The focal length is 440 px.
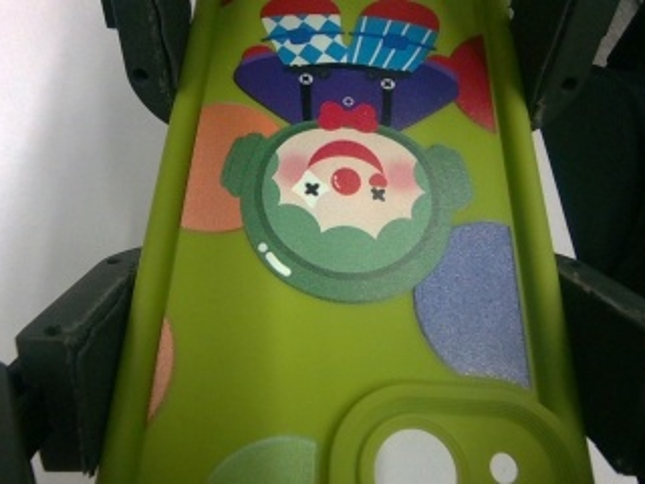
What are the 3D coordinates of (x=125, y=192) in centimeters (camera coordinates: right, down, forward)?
(-7.9, -2.0, 17.1)

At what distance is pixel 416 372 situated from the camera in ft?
0.227

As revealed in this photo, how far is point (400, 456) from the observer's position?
6.4 centimetres

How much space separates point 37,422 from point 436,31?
0.103 m

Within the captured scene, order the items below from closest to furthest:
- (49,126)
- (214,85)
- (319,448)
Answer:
(319,448) → (214,85) → (49,126)

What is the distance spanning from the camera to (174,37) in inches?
3.39

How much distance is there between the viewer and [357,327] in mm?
71

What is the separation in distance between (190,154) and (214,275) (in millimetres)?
24

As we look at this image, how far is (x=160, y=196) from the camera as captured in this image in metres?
0.077

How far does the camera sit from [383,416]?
65 mm

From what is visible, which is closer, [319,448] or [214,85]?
[319,448]

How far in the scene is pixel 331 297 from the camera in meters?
0.072

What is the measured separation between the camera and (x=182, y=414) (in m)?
0.065

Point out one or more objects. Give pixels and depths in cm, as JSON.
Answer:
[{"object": "case", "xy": [343, 303], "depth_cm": 7.2}]

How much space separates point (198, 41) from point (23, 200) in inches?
4.79

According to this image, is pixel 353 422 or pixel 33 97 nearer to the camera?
pixel 353 422

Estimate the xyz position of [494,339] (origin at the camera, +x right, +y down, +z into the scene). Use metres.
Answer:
(0.028, 0.016, 0.072)
